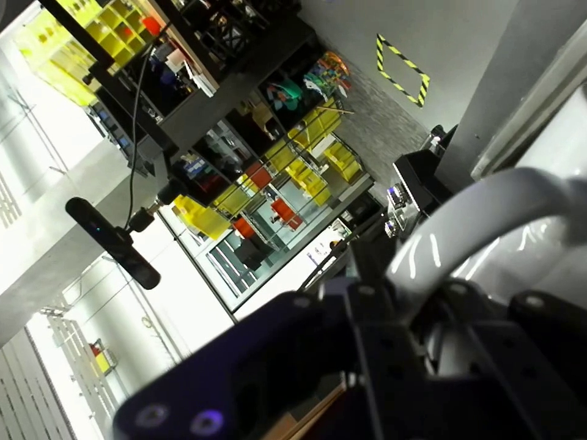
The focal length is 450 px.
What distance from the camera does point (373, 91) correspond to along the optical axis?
363.9 centimetres

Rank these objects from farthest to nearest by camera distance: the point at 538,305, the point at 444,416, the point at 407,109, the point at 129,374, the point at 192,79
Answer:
1. the point at 129,374
2. the point at 192,79
3. the point at 407,109
4. the point at 538,305
5. the point at 444,416

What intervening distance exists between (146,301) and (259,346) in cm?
661.1

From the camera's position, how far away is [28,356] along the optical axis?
5094 millimetres

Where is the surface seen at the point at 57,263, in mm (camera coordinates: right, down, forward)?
(-2262, 420, 4370)

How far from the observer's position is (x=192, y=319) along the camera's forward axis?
20.199 feet

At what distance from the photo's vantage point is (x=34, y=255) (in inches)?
165.37

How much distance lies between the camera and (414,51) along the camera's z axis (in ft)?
8.49

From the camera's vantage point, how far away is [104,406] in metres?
5.55

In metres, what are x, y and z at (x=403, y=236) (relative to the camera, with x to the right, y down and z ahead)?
(0.349, 0.053, 1.408)

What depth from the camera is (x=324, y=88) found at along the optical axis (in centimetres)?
396.9

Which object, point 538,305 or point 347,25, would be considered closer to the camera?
point 538,305

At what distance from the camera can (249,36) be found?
12.562ft

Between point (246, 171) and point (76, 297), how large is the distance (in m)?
3.53

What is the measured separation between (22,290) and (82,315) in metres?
2.25

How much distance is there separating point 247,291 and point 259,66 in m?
3.35

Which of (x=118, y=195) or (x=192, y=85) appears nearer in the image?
(x=192, y=85)

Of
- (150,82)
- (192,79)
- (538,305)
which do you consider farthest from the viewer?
(150,82)

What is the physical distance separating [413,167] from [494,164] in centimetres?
32.5

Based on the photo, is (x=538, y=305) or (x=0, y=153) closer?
(x=538, y=305)

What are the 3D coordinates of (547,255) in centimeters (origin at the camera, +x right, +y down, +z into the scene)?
(7.4, 1.0, 12.8)

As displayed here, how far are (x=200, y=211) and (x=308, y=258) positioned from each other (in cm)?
200.1

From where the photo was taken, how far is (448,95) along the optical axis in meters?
2.65
